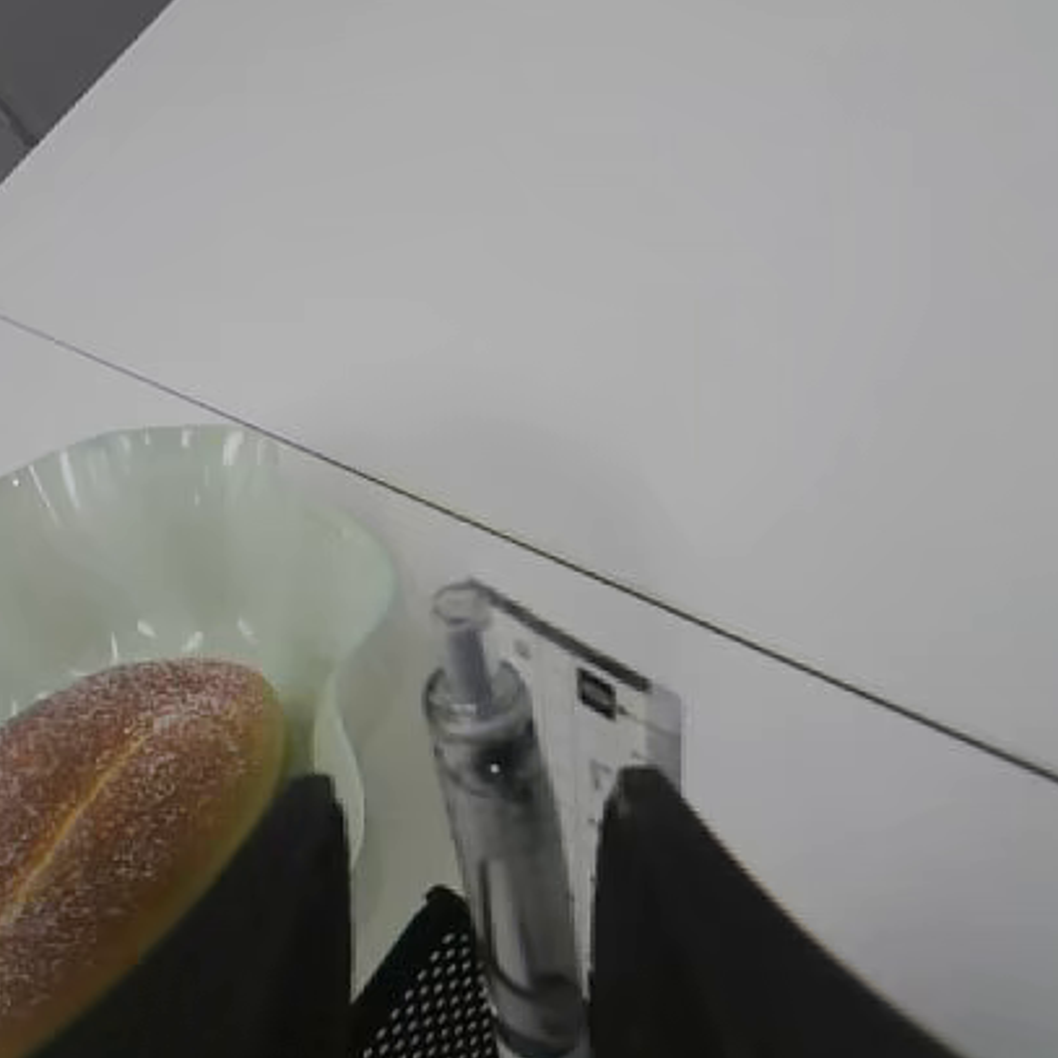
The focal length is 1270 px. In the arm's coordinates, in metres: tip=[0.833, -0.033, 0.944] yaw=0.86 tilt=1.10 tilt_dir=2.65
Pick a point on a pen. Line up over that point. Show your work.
Pen: at (510, 890)
Going straight down, the gripper lands at: (463, 807)
Error right in the picture ≈ 0.006 m
Error up in the picture ≈ -0.010 m
Picture right, in the arm's axes = (cos(yaw), sin(yaw)) = (cos(0.86), sin(0.86)) = (0.652, 0.758)
Picture up, in the arm's axes = (-sin(yaw), cos(yaw)) = (-0.758, 0.652)
Move = error right × picture right + error up × picture up = 0.006 × (0.652, 0.758) + (-0.010) × (-0.758, 0.652) = (0.011, -0.002) m
Target = tip + move = (0.833, -0.033) + (0.011, -0.002) = (0.844, -0.035) m
Length of the move = √(0.011² + (-0.002)²) = 0.011 m
Already lined up (within 0.02 m)? 0.011 < 0.02, so yes
